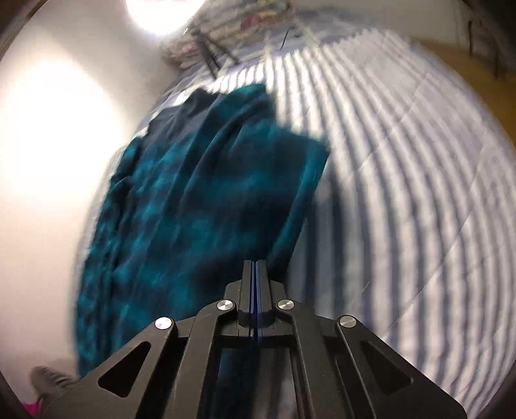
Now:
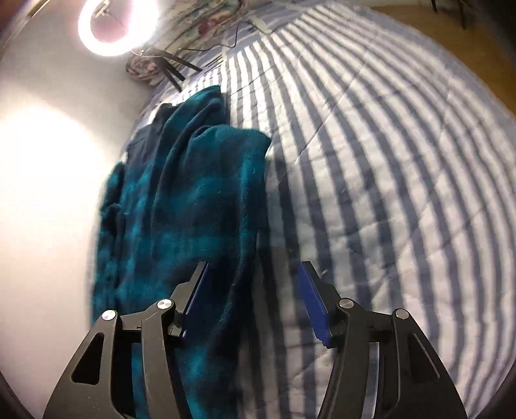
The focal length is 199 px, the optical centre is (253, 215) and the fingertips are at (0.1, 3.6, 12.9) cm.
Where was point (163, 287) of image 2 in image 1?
[188, 278]
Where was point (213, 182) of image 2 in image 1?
[266, 177]
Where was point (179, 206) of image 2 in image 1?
[220, 193]
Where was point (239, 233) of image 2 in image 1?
[285, 235]
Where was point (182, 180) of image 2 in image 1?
[226, 168]
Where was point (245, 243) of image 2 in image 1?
[289, 247]
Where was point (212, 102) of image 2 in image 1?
[262, 98]
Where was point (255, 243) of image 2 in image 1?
[294, 248]
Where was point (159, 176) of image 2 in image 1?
[197, 156]
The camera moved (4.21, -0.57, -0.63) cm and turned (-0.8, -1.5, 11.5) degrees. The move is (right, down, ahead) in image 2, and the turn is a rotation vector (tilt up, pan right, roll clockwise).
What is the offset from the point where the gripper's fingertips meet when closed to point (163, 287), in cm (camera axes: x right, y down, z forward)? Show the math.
Same point in image 1: (188, 278)
Lens distortion: too large to triangulate
Depth ≈ 16.2 cm
Right of the camera ≈ -8.3 cm
Down from the camera ≈ 6.7 cm
From the fingertips = (right, down, depth) - fingertips = (-8.3, 6.7, 16.2) - (0.1, 3.6, 12.9) = (-8.4, 3.1, 3.3) cm
Between the fingers? no
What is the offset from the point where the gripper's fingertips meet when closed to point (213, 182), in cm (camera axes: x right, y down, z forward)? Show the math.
Same point in image 1: (266, 177)
Lens distortion: small
With the camera's turn undone = (266, 177) rotated by (0.8, 1.5, -11.5) degrees = (263, 172)
Shift in x = 263 - 213 = 50 px
Pixels from centre = 263 - 253 = 10 px
Depth = (focal length · move right - pixels from centre · move ahead) / shift = (199 · 4.21 - 10 · (-0.63)) / 50 = (837.79 - (-6.3)) / 50 = 844.09 / 50 = 16.9 cm
Right of the camera = (x - centre x) · depth / focal length = (213 - 253) · 16.9 / 199 = -3.4 cm
Down from the camera = (y - centre y) · depth / focal length = (182 - 215) · 16.9 / 199 = -2.8 cm
From the fingertips = (right, down, depth) - fingertips = (-3.4, -2.8, 16.9) - (0.1, 3.6, 12.9) = (-3.5, -6.4, 4.0) cm
Between the fingers? no
